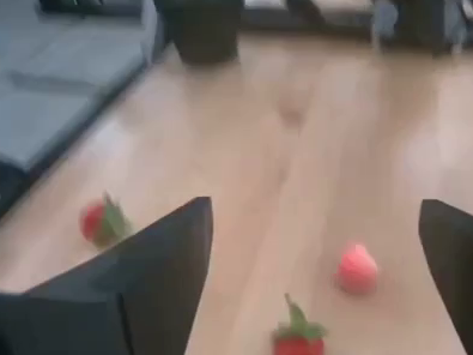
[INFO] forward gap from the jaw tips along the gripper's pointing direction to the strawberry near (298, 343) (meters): 0.081
